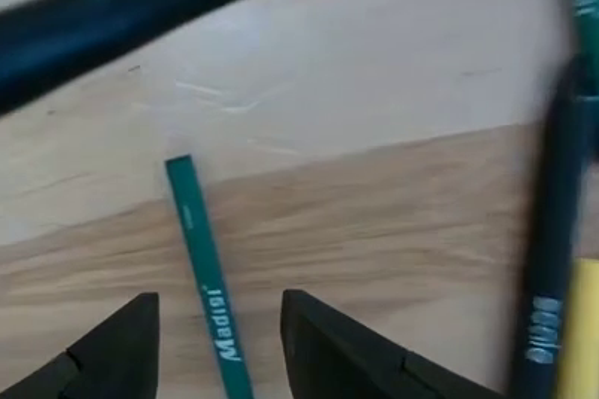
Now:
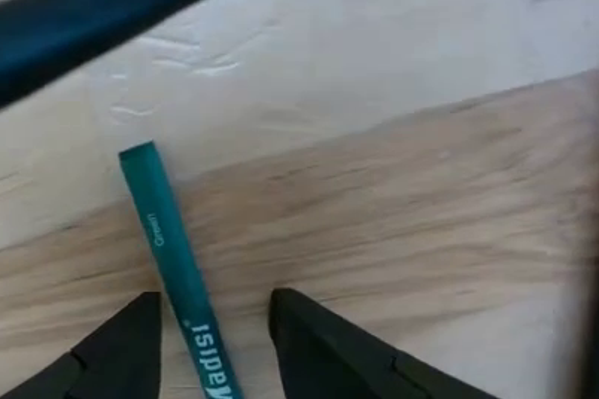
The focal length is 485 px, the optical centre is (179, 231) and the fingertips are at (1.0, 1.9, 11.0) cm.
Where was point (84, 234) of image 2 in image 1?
[137, 219]
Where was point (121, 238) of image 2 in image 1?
[164, 224]
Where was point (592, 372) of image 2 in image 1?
[516, 355]
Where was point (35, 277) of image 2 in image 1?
[99, 248]
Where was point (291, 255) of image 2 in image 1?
[286, 246]
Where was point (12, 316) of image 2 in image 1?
[79, 275]
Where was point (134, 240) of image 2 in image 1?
[173, 225]
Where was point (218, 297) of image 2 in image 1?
[229, 273]
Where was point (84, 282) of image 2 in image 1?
[133, 254]
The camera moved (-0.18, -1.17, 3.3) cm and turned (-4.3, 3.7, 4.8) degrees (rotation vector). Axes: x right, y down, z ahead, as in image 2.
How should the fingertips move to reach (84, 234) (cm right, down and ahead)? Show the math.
Match in image 1: (137, 219)
Lens distortion: small
With the camera's turn undone = (137, 219) rotated by (4.3, -3.7, -4.8) degrees = (103, 187)
Parallax in y = 187 - 234 = -47 px
Pixels from centre = 187 - 231 = -44 px
Depth = (focal length × move down - pixels from centre × move ahead) / parallax = (485 × (-1.17) - (-44) × 3.3) / (-47) = (-567.45 - (-145.2)) / (-47) = -422.25 / (-47) = 9.0 cm
Right of the camera = (x - centre x) × depth / focal length = (84 - 179) × 9.0 / 485 = -1.8 cm
Down from the camera = (y - centre y) × depth / focal length = (234 - 231) × 9.0 / 485 = 0.1 cm
Offset = (right, down, depth) - fingertips = (-1.8, 0.1, 9.0) - (1.0, 1.9, 11.0) = (-2.8, -1.8, -2.0) cm
Between the fingers? no
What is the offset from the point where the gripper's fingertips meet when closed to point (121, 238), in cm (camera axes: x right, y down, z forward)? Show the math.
Match in image 1: (164, 224)
Lens distortion: small
With the camera's turn undone = (164, 224) rotated by (4.3, -3.7, -4.8) degrees = (130, 190)
Parallax in y = 190 - 238 = -48 px
Pixels from centre = 190 - 231 = -41 px
Depth = (focal length × move down - pixels from centre × move ahead) / parallax = (485 × (-1.17) - (-41) × 3.3) / (-48) = (-567.45 - (-135.3)) / (-48) = -432.15 / (-48) = 9.0 cm
Right of the camera = (x - centre x) × depth / focal length = (121 - 179) × 9.0 / 485 = -1.1 cm
Down from the camera = (y - centre y) × depth / focal length = (238 - 231) × 9.0 / 485 = 0.1 cm
Offset = (right, down, depth) - fingertips = (-1.1, 0.1, 9.0) - (1.0, 1.9, 11.0) = (-2.1, -1.8, -2.0) cm
Between the fingers? no
